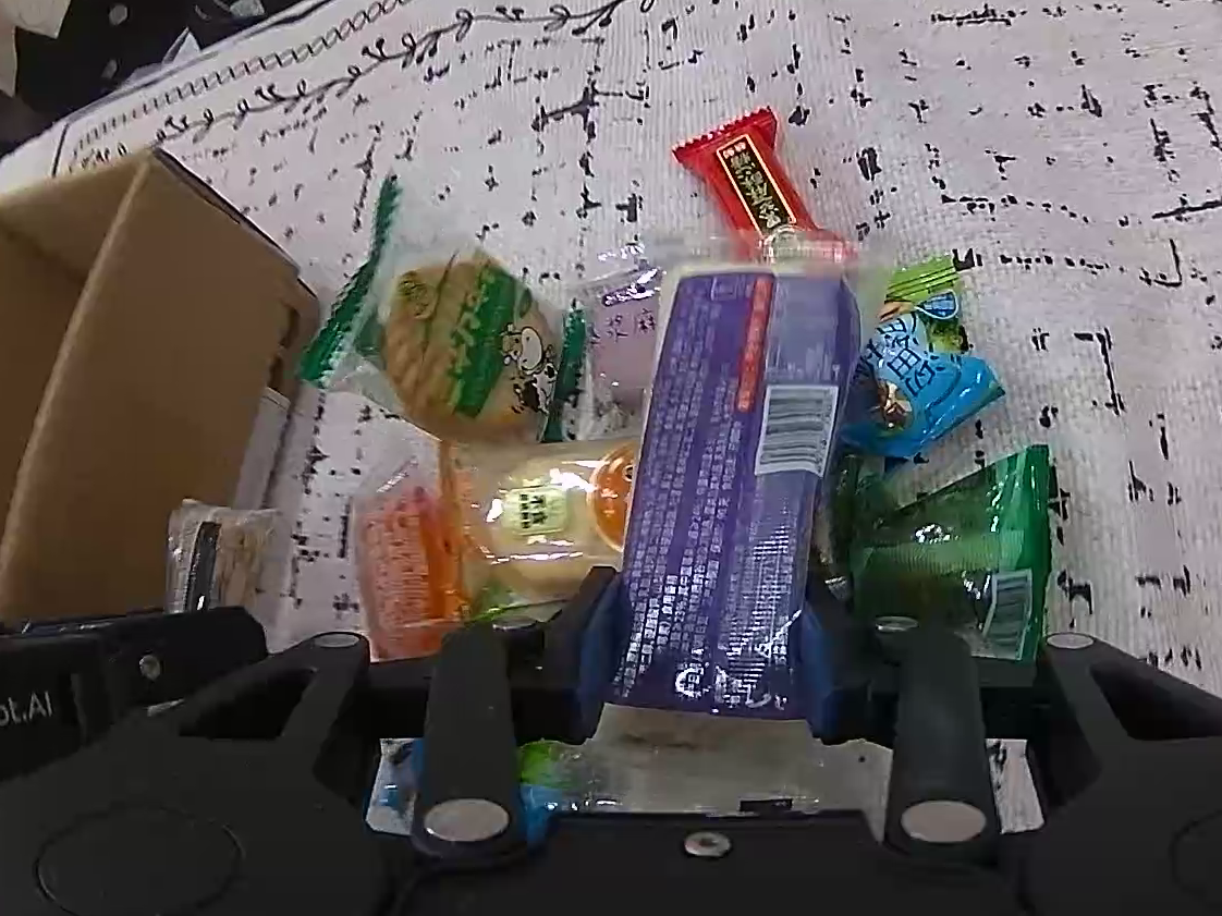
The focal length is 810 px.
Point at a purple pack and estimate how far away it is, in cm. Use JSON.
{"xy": [759, 349], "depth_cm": 15.4}
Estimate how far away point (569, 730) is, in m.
0.090
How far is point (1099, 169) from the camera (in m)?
0.229
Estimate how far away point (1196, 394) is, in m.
0.197
